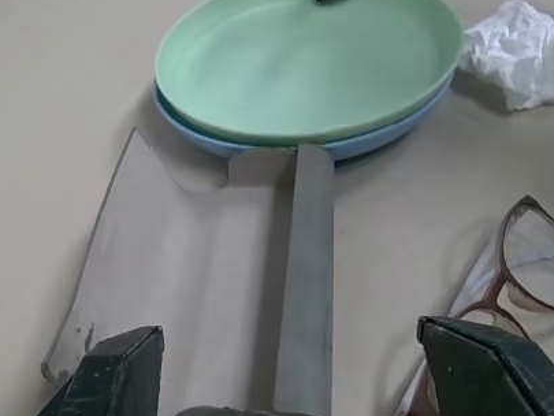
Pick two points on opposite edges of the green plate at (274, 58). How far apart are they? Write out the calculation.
Real size ≈ 17.9 cm
Opposite edges: (155, 65), (459, 49)
Size in pixels = sqrt((459 - 155)^2 + (65 - 49)^2) = 304 px
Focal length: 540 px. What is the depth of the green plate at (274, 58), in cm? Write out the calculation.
Distance = focal length * real size / size in pixels = 540 * 17.9 / 304 = 31.8 cm
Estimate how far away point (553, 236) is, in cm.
23.4
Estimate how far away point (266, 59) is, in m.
0.357
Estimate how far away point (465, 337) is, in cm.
8.8
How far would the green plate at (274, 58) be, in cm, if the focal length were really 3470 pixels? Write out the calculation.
Distance = focal length * real size / size in pixels = 3470 * 17.9 / 304 = 204.3 cm
